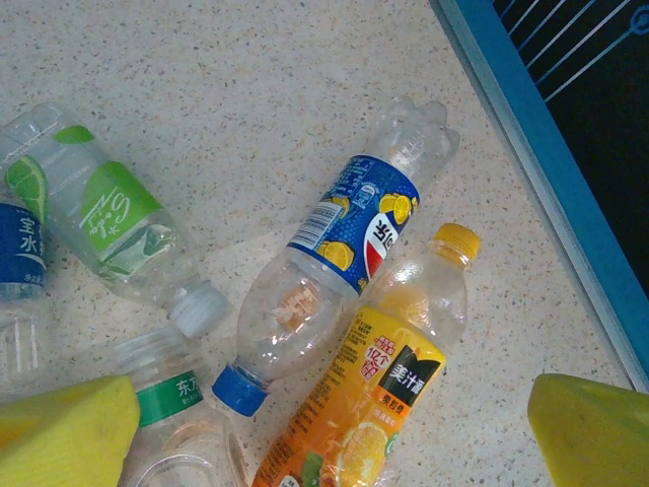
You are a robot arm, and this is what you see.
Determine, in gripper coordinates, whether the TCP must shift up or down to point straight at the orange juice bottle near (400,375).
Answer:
down
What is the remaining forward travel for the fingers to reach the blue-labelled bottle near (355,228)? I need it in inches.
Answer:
about 6 in
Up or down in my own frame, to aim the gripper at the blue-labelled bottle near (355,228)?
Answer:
down
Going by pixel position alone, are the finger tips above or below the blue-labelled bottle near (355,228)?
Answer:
below
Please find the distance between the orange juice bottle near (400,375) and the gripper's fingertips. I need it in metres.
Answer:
about 0.14 m
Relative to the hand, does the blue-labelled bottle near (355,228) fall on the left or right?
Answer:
right
